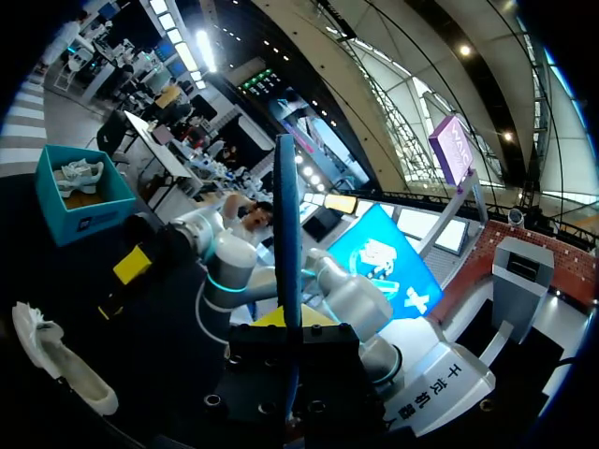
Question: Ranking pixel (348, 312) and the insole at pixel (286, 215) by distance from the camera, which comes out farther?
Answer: pixel (348, 312)

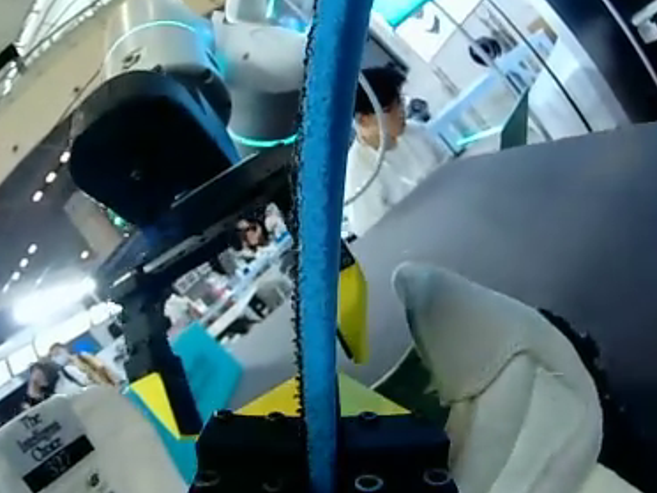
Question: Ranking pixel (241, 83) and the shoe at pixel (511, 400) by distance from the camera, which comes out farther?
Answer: pixel (241, 83)

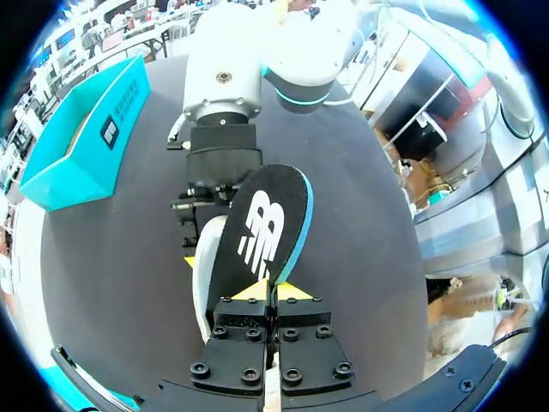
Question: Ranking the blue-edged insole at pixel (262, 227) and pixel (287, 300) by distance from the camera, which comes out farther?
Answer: blue-edged insole at pixel (262, 227)

